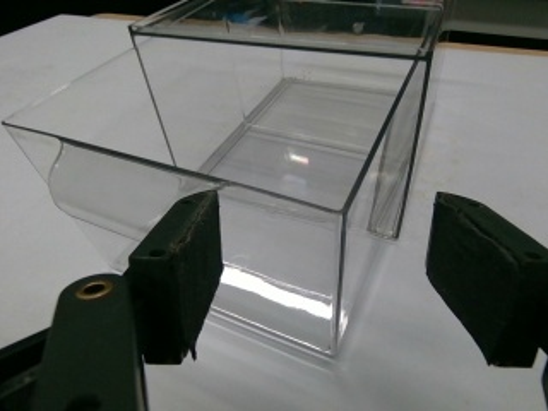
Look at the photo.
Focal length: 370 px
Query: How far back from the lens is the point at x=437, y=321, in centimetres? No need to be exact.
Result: 18 centimetres
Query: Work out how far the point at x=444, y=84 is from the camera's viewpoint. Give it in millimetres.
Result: 364 millimetres
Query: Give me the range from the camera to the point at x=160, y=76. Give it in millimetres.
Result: 217 millimetres
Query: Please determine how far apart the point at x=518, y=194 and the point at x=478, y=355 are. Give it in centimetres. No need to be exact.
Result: 13 centimetres
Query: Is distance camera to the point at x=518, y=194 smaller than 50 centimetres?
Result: yes
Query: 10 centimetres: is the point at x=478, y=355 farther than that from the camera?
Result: yes
